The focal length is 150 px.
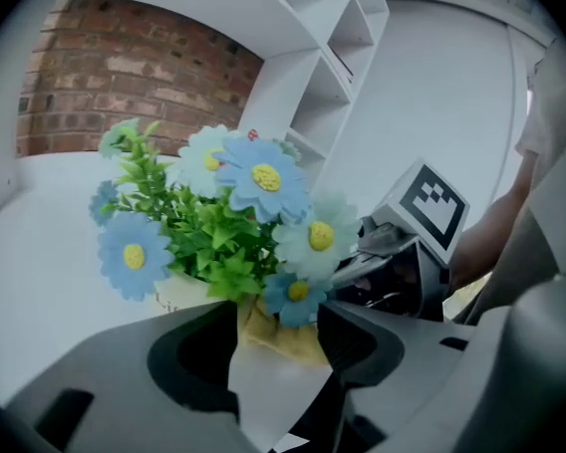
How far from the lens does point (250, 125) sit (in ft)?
1.42

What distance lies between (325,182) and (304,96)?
0.42 meters

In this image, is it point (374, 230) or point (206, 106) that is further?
point (206, 106)

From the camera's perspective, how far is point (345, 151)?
54.1 centimetres

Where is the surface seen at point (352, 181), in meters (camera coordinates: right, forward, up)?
(0.268, 0.544, 0.174)

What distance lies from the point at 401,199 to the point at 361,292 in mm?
73

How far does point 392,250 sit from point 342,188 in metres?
0.53

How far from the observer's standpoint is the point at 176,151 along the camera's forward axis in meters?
0.44

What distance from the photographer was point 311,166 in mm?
608

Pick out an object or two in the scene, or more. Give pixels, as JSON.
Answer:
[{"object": "cream flower pot", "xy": [171, 294]}, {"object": "cloth", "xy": [277, 338]}]

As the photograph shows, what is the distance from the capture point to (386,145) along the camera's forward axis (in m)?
0.46

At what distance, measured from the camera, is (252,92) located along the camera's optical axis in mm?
417

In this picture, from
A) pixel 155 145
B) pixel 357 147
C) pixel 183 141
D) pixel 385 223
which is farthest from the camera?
pixel 357 147

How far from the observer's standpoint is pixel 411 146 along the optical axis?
42.5 cm

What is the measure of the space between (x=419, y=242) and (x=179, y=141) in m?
0.65

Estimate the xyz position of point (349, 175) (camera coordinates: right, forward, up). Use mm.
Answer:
(259, 548, 199)

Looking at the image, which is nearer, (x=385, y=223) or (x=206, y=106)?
(x=385, y=223)

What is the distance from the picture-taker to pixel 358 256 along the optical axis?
14.0 cm
